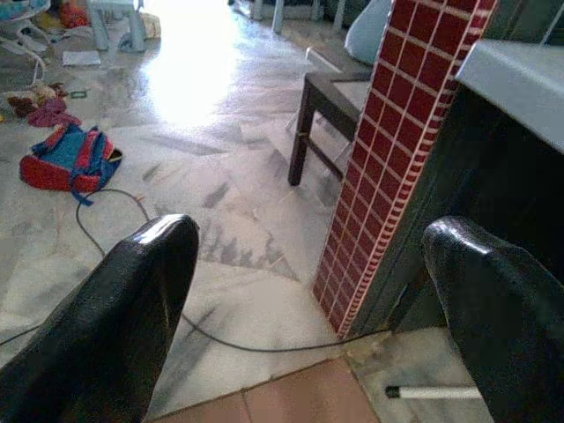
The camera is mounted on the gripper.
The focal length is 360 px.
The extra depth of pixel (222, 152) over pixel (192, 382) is 62.4 cm.
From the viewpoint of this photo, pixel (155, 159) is 129.3 cm away.
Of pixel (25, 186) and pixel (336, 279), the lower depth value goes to pixel (336, 279).
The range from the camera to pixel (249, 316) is 87.5 cm.
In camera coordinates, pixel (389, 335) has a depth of 88.5 cm.
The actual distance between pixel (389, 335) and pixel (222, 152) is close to 87.5 cm.
